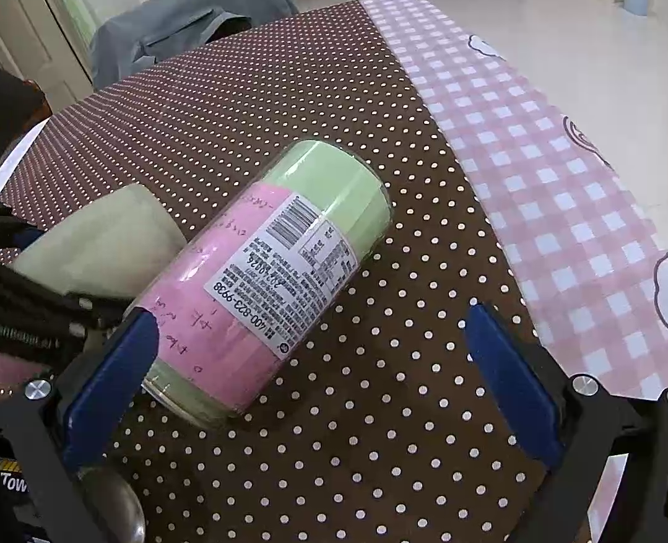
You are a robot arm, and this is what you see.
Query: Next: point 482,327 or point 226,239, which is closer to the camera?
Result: point 482,327
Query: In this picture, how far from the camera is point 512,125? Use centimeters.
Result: 23.7
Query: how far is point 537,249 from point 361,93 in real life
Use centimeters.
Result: 20.0
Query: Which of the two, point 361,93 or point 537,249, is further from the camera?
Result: point 361,93
